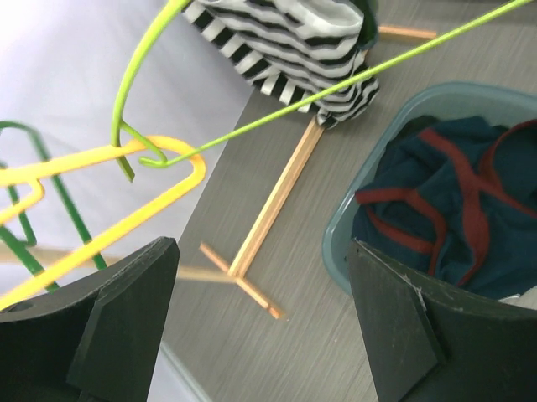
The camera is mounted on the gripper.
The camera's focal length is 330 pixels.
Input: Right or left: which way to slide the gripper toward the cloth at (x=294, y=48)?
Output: right
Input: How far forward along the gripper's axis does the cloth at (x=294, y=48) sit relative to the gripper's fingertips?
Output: 34.6 cm
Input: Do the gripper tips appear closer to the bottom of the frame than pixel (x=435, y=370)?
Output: no
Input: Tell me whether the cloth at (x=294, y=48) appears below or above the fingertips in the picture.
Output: above
